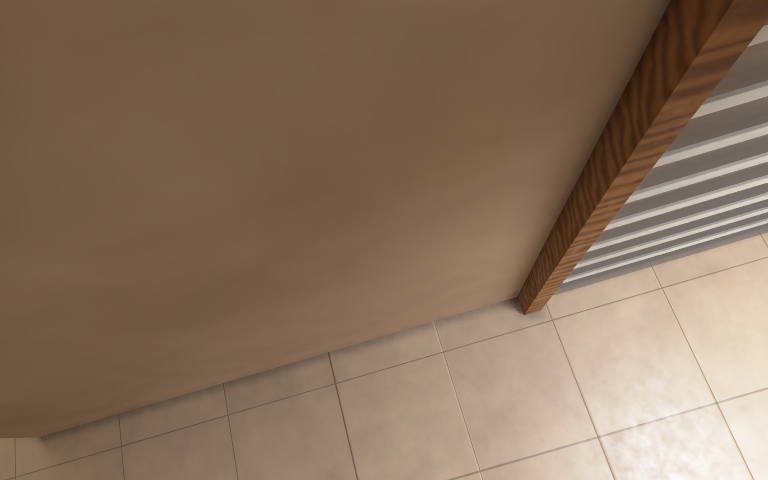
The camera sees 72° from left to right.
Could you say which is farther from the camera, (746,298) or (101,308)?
(746,298)

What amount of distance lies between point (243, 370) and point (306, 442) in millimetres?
371

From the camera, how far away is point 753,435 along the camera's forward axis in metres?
1.892

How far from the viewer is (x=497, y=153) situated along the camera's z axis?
3.020 ft

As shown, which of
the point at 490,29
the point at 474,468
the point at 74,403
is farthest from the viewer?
the point at 474,468

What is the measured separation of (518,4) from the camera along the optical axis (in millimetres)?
594

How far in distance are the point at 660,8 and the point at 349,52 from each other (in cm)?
40.3

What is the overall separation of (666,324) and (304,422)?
4.779 feet

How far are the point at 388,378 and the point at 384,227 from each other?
1.161 metres

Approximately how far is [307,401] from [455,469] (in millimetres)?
623

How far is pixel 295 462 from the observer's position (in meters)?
2.039

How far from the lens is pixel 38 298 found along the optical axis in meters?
0.964

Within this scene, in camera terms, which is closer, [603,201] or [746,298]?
[603,201]

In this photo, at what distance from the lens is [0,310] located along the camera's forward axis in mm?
968

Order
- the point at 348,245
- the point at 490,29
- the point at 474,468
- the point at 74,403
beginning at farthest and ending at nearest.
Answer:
the point at 474,468
the point at 74,403
the point at 348,245
the point at 490,29

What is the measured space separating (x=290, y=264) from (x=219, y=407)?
4.144 ft

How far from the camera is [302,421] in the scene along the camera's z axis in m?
2.086

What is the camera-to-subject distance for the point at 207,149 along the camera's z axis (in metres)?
0.688

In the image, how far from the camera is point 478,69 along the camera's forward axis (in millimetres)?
685

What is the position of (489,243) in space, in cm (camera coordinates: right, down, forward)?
(27.6, 0.9, 138.8)

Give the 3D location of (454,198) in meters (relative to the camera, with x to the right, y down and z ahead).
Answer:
(0.140, -0.082, 1.052)

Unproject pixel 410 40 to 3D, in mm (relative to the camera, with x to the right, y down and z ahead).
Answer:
(30, -226, 601)
